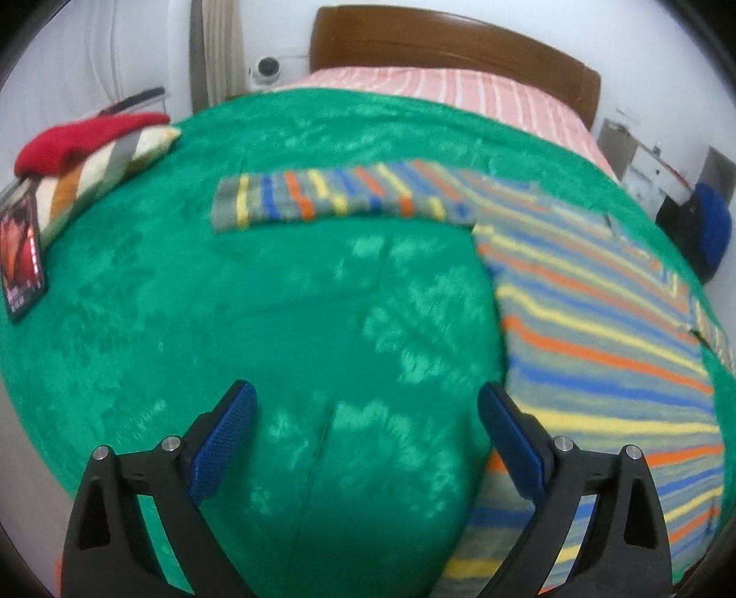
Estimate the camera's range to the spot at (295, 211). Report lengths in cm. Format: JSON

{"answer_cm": 21.6}

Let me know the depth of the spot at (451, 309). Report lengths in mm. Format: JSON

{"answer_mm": 167}

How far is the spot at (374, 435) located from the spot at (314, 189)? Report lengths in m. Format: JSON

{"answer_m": 0.205}

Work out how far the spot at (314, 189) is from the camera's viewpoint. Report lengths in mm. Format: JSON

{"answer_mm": 236}

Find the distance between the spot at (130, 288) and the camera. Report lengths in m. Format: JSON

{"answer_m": 0.162}

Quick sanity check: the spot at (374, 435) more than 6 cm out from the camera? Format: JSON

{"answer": true}

